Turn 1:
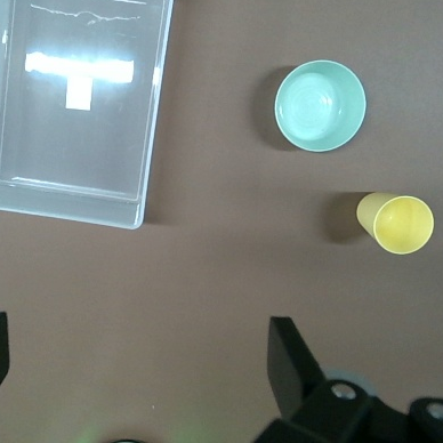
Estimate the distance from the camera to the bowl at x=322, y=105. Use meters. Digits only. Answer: 0.627
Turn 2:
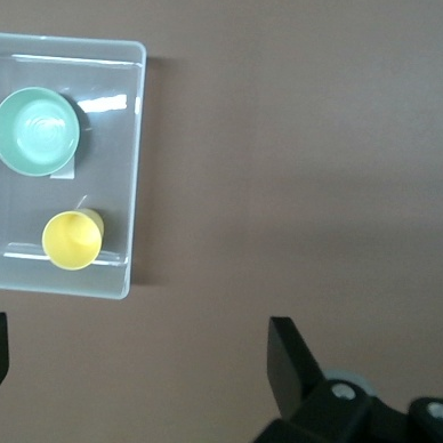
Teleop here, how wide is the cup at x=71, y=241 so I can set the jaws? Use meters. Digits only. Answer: 0.076
